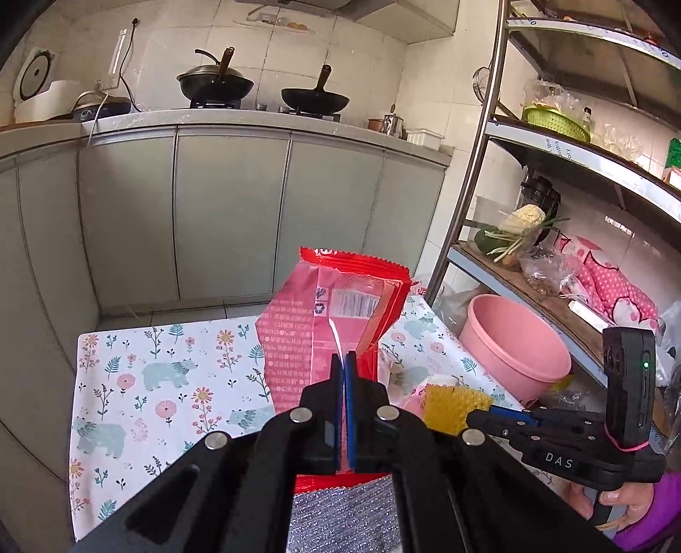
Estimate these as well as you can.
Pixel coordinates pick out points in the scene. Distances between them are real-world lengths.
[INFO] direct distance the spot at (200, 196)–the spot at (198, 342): 718 mm
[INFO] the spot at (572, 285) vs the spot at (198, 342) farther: The spot at (572, 285)
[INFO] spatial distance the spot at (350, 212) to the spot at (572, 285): 877 mm
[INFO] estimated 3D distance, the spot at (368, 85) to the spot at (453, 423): 1762 mm
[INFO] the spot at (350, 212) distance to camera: 1124 mm
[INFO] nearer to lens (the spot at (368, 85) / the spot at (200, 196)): The spot at (200, 196)
